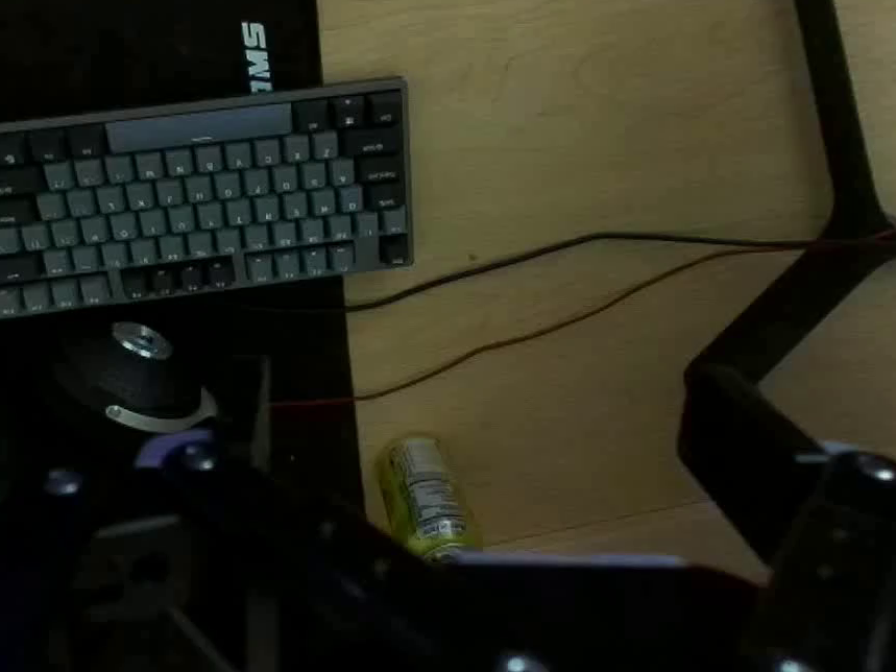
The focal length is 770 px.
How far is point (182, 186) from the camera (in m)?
0.499
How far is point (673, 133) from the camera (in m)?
0.555
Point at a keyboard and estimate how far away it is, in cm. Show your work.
Position in the image: (37, 216)
Edges: (120, 111), (142, 300)
Size in the image = √((142 - 120)² + (300 - 111)²) = 190 px
Actual size ≈ 12.7 cm
Depth = focal length × actual size / size in the image = 770 × 12.7 / 190 = 51.5 cm
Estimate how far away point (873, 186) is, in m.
0.586
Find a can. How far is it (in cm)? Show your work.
Position in the image: (431, 519)
Edges: (388, 514), (458, 485)
Size in the image = √((458 - 388)² + (514 - 485)²) = 76 px
Actual size ≈ 6.1 cm
Depth = focal length × actual size / size in the image = 770 × 6.1 / 76 = 61.8 cm
